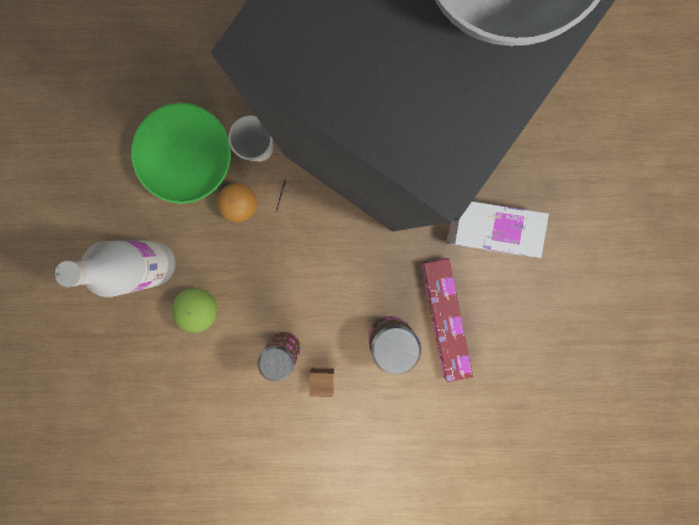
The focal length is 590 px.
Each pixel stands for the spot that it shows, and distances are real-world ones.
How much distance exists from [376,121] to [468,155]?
0.235 feet

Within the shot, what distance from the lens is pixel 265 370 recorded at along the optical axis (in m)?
0.84

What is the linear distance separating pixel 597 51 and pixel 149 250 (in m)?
0.78

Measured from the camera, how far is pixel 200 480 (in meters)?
0.99

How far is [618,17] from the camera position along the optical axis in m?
0.96

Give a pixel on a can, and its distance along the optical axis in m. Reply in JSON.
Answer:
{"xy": [279, 357], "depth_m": 0.844}

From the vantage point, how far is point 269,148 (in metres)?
0.87

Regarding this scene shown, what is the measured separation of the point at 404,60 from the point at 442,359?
605mm

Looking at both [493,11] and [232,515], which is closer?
[493,11]

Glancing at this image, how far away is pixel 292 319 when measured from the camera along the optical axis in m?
0.98

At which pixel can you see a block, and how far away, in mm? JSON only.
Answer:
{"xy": [321, 382], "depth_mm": 943}

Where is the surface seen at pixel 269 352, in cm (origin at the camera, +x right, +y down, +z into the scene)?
(-11.4, 12.8, 84.4)

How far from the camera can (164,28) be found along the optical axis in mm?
956

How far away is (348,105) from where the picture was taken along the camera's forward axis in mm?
430

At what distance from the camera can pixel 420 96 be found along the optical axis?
16.94 inches

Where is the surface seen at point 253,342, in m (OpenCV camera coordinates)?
(-0.159, 0.133, 0.978)

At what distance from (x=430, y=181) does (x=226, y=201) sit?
21.35 inches

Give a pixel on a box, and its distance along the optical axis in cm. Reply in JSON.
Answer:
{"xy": [446, 320], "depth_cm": 94.0}

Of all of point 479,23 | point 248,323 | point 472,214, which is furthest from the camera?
point 248,323

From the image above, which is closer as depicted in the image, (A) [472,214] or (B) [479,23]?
(B) [479,23]
